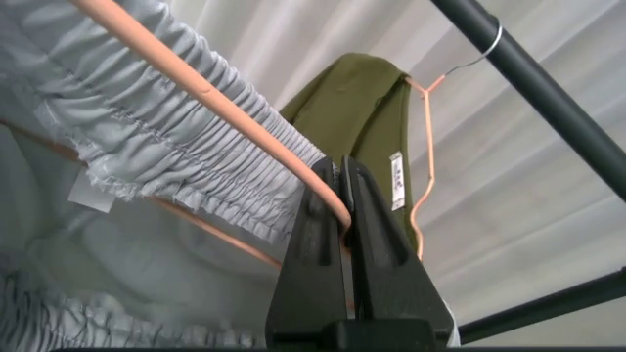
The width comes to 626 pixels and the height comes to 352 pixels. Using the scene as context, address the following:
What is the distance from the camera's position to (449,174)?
0.899m

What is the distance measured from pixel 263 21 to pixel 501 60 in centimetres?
90.0

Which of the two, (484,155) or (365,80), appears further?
(484,155)

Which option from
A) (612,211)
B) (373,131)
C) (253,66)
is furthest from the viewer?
(253,66)

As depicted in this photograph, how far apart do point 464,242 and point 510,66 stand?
0.793 metres

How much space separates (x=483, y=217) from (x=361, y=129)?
0.694m

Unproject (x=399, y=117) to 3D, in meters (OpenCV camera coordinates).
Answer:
(0.099, -0.063, 0.344)

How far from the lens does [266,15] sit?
3.292 feet

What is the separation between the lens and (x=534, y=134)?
0.760 metres

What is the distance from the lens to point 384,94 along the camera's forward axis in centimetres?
36.7

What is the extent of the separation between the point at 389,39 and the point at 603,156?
26.76 inches

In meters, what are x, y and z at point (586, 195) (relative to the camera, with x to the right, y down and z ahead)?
(0.682, 0.049, 0.756)

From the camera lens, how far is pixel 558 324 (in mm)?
877

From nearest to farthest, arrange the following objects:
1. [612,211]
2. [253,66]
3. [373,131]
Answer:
[373,131]
[612,211]
[253,66]

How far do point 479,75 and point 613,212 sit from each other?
18.24 inches

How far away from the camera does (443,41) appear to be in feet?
2.567

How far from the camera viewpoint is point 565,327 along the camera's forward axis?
0.886 m

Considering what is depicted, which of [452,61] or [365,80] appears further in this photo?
[452,61]

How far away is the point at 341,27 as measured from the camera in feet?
2.956

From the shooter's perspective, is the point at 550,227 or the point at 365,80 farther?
the point at 550,227

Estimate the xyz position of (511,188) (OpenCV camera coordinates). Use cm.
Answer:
(54.1, 3.5, 83.1)

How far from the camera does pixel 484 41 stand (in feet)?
0.891

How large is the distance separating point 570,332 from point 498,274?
25.1 centimetres
